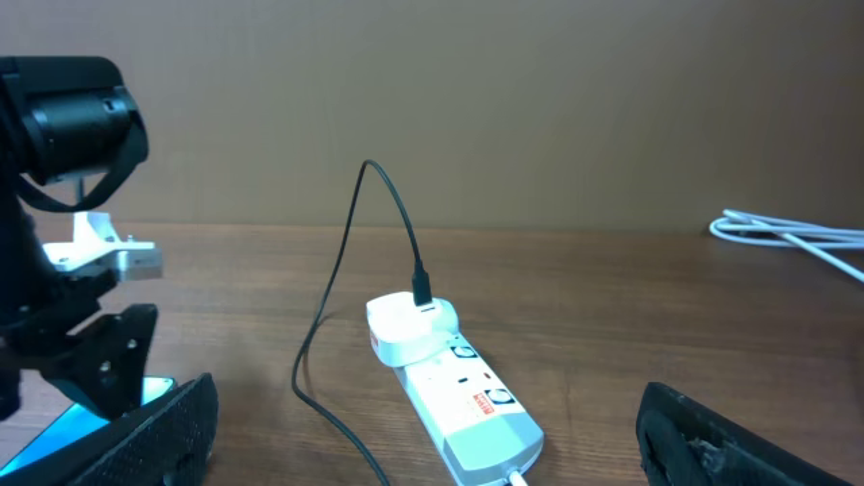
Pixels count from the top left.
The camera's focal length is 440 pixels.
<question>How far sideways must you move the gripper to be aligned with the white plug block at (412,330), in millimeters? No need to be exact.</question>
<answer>left: 13</answer>
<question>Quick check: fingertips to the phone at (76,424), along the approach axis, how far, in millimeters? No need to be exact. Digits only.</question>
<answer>164</answer>
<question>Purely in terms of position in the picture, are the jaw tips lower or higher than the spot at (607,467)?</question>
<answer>higher</answer>
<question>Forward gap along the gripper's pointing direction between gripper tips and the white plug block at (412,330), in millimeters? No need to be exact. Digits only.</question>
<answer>206</answer>
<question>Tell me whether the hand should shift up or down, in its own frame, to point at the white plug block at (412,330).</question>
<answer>down</answer>
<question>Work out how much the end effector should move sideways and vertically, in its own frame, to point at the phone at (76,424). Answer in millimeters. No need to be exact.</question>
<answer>left: 264, down: 188</answer>
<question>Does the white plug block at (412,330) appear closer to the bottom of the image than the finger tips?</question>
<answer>no</answer>
